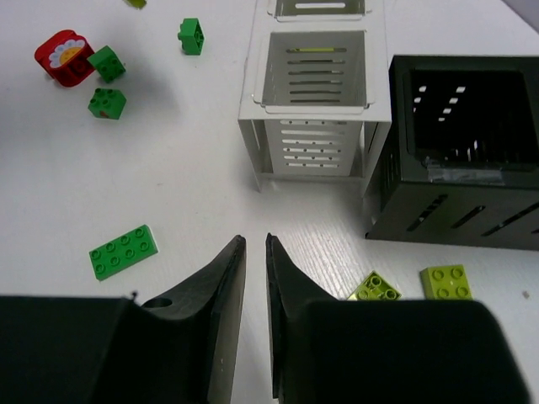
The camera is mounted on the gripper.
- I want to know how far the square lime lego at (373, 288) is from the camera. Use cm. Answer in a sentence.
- The z-distance from the camera to the square lime lego at (373, 288) is 29.2 centimetres.
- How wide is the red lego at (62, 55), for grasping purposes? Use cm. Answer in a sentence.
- The red lego at (62, 55) has a width of 6.4 centimetres.
